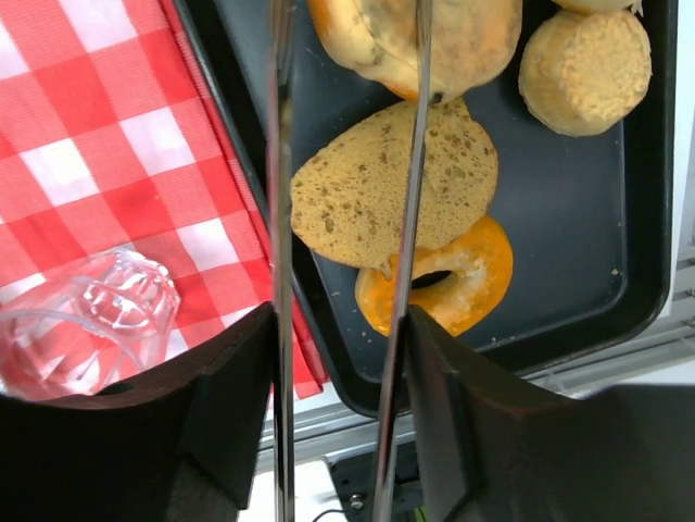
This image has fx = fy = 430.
<question>Relative to the hand, does the tray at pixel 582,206 fall on the left or right?
A) left
B) right</question>
<answer>B</answer>
<question>Is the bread at pixel 584,73 rightward of where the gripper currently is?
A) No
B) Yes</question>
<answer>B</answer>
<question>How far past the fingertips, in the pointing direction, is the tray?
A) 13 cm
B) 28 cm</question>
<answer>A</answer>
<question>How far ahead of the fingertips, along the approach axis, is the bread at pixel 584,73?
A) 48 cm
B) 13 cm
C) 25 cm</question>
<answer>B</answer>
